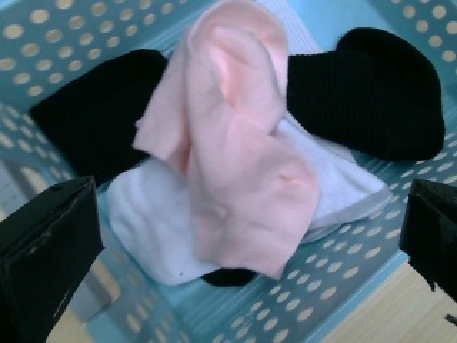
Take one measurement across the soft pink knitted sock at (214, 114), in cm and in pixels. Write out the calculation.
Physical size ≈ 13.9 cm
Edge pixels: (195, 25), (248, 267)
Apparent size = sqrt((248 - 195)^2 + (267 - 25)^2) = 248 px
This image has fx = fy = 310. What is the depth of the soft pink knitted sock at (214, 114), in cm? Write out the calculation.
Distance from the camera = focal length * physical size / apparent size = 310 * 13.9 / 248 = 17.4 cm
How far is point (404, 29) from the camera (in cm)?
24.3
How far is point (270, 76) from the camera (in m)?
0.17
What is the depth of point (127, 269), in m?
0.18
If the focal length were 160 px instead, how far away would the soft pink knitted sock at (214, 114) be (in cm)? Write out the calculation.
Distance from the camera = focal length * physical size / apparent size = 160 * 13.9 / 248 = 9.0 cm
